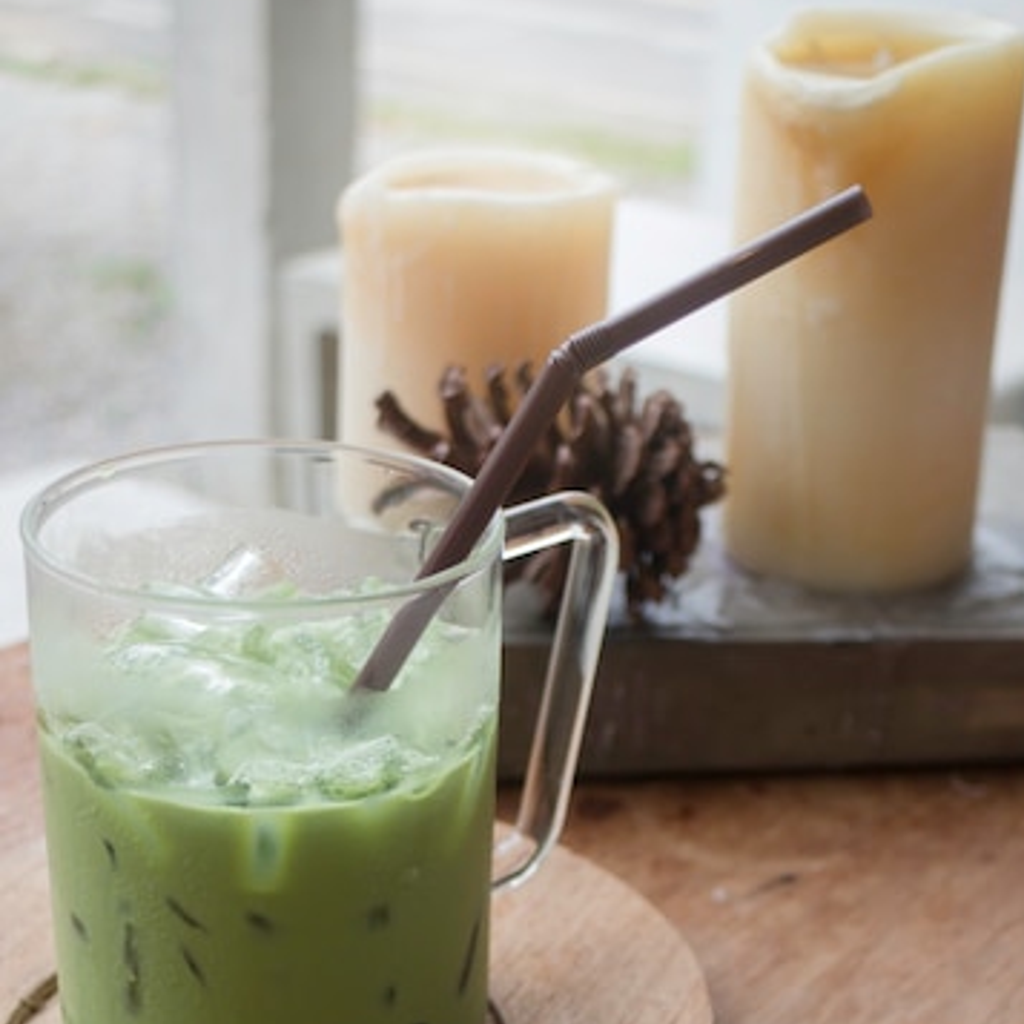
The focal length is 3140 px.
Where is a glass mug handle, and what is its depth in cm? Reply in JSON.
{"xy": [560, 666], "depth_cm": 57.0}
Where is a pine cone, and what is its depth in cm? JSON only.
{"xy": [586, 463], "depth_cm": 64.5}
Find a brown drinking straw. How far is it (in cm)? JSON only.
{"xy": [566, 382], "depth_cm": 50.5}
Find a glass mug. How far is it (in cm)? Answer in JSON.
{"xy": [282, 787], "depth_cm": 48.9}
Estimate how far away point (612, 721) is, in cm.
66.2
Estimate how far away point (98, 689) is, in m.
0.497
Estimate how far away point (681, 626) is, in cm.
66.2
